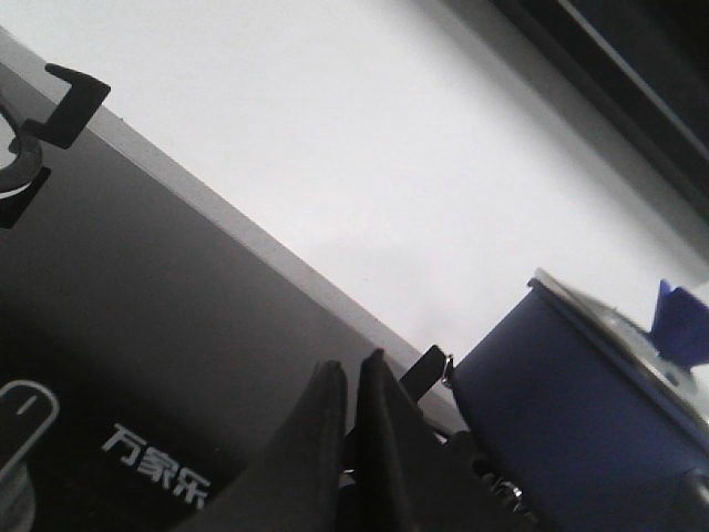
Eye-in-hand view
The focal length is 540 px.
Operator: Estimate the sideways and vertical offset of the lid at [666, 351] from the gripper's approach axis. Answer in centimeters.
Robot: 18.0 centimeters right / 9.5 centimeters down.
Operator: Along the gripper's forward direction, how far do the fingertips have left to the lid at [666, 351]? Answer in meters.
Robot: 0.172 meters.
